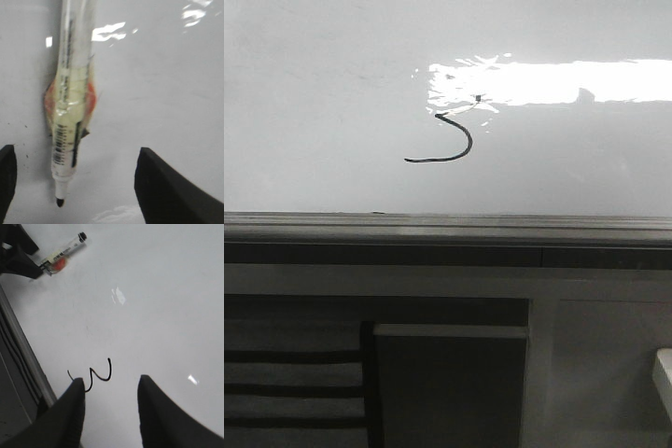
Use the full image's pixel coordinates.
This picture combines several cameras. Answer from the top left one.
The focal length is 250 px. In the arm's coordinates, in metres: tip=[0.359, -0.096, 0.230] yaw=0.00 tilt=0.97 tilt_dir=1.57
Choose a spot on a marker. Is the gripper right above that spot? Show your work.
Marker: at (71, 99)
Where the gripper would land: (74, 197)
Error right in the picture ≈ -0.005 m
Error up in the picture ≈ 0.030 m
Picture right, in the arm's axes = (cos(yaw), sin(yaw)) = (cos(0.00), sin(0.00)) = (1.000, 0.000)
Picture up, in the arm's axes = (-sin(yaw), cos(yaw)) = (0.000, 1.000)
Move = error right × picture right + error up × picture up = -0.005 × (1.000, 0.000) + 0.030 × (0.000, 1.000) = (-0.005, 0.030) m
Goal = tip + move = (0.359, -0.096) + (-0.005, 0.030) = (0.354, -0.066) m
Distance to move = √((-0.005)² + 0.030²) = 0.030 m
Lined up (within 0.02 m)? 0.030 ≥ 0.02, so no
